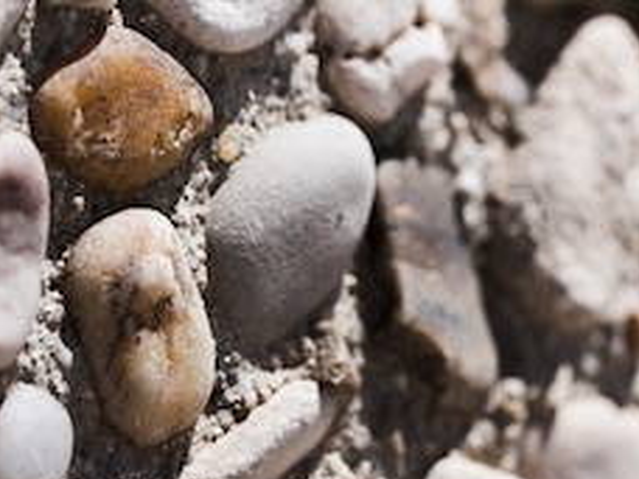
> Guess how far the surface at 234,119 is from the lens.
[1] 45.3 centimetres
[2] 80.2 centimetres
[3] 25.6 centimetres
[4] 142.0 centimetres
3
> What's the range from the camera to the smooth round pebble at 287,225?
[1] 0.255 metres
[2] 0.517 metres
1
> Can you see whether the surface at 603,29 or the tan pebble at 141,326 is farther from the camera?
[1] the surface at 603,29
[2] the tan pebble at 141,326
1
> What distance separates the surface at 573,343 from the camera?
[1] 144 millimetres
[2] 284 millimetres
2
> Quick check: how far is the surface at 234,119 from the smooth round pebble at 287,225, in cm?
0.9 centimetres.
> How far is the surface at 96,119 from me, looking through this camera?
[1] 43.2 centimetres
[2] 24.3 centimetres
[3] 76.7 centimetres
2
